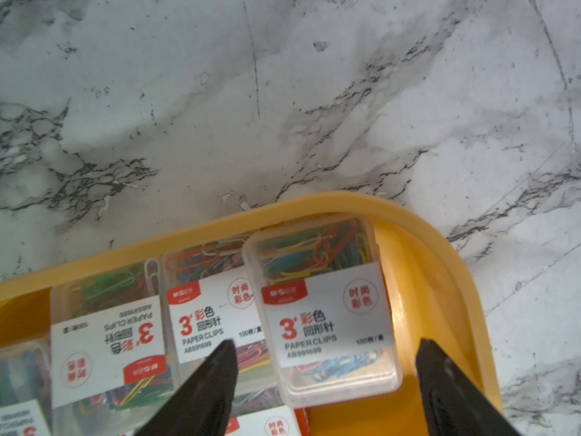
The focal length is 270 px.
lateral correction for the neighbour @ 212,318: 4.7 cm left.
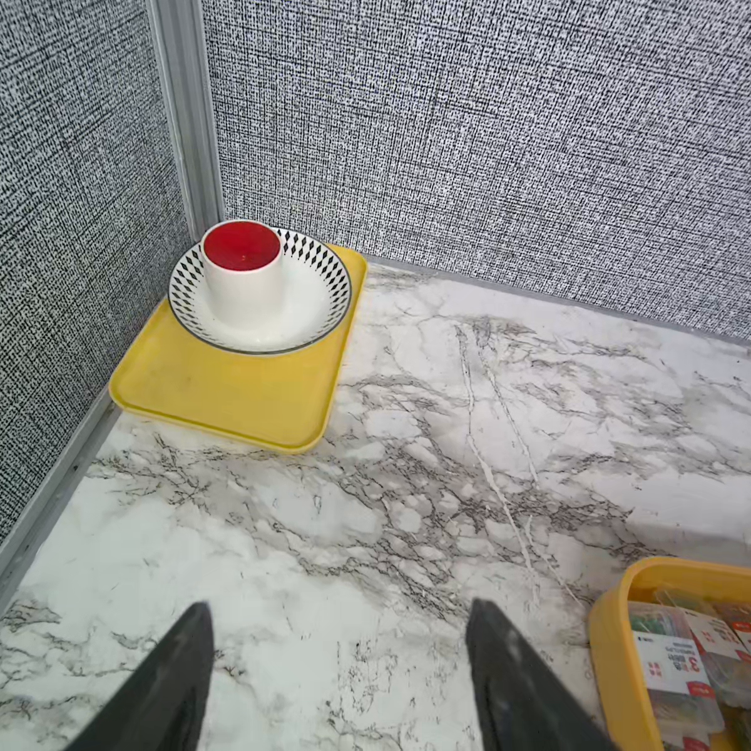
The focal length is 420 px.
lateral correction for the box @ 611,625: 19.9 cm right.
